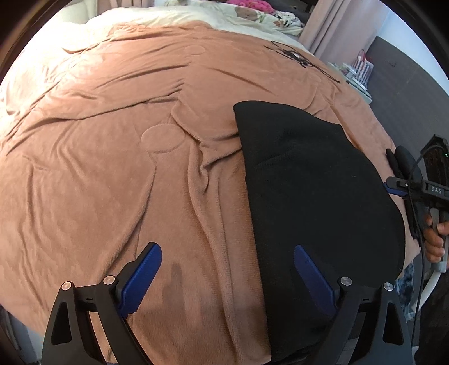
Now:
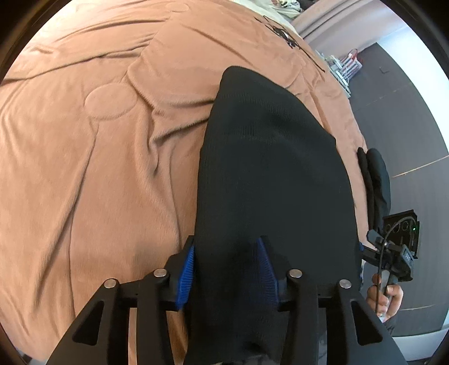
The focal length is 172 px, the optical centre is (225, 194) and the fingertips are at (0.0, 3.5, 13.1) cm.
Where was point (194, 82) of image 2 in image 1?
[228, 118]
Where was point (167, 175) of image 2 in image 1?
[217, 192]
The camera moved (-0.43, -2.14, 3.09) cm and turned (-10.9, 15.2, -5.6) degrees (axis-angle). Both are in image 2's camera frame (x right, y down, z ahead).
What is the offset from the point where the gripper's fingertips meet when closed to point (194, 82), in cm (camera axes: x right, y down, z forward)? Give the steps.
In image 1: (228, 118)
Lens distortion: too large to triangulate
Depth by eye ≈ 16.1 cm
Right of the camera ≈ -3.4 cm
Down from the camera ≈ -12.4 cm
From the fingertips = (right, down, depth) − fingertips = (-3.4, -12.4, 16.1) − (0.0, 3.5, 13.1) = (-3.4, -15.9, 3.0) cm
Between the fingers? no
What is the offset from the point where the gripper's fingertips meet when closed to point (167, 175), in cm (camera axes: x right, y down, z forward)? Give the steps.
In image 1: (217, 192)
Lens distortion: small
With the camera's turn undone = (217, 192) rotated by (10.9, -15.2, 5.6) degrees = (171, 155)
Shift in y = 155 − 175 = -20 px
Pixels from centre = 155 − 194 = -39 px
Depth = (focal length × move down − pixels from centre × move ahead) / shift = (172 × (-2.14) − (-39) × 3.09) / (-20) = (-368.08 − (-120.51)) / (-20) = -247.57 / (-20) = 12.4 cm
Right of the camera ≈ -4.3 cm
Down from the camera ≈ -1.4 cm
From the fingertips = (right, down, depth) − fingertips = (-4.3, -1.4, 12.4) − (0.0, 3.5, 13.1) = (-4.3, -4.9, -0.7) cm
Between the fingers? no
